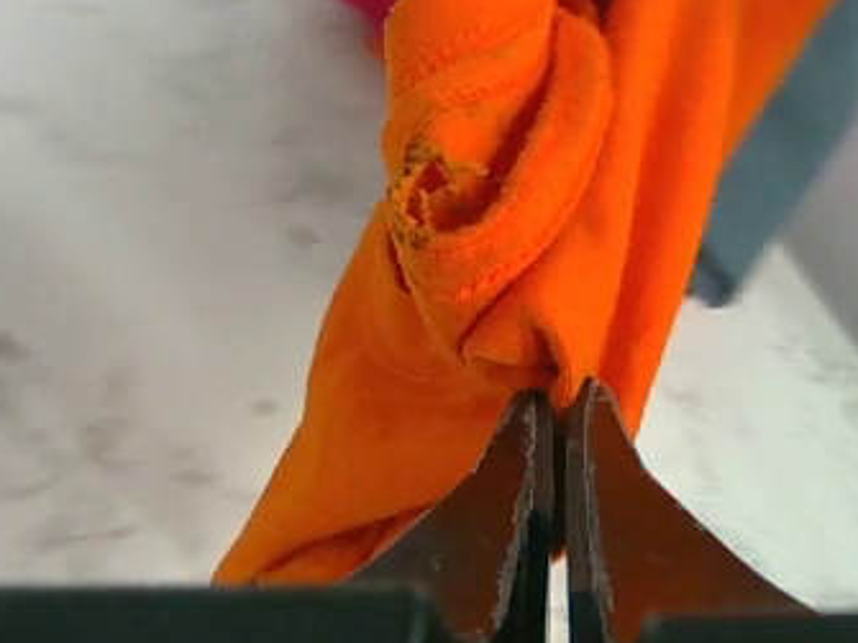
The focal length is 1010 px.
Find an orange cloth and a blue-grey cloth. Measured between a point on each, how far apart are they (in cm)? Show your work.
Orange cloth: pixel (590, 55), depth ≈ 16.6 cm
Blue-grey cloth: pixel (810, 111), depth ≈ 51.5 cm
Difference across the image ≈ 13.0 cm
Depth difference = 51.5 - 16.6 = 34.9 cm
Total distance = √(difference across the image² + depth difference²) = √(13.0² + 34.9²) = 37.2 cm
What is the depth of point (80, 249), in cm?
37.4
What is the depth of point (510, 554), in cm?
8.7
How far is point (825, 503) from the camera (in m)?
0.587
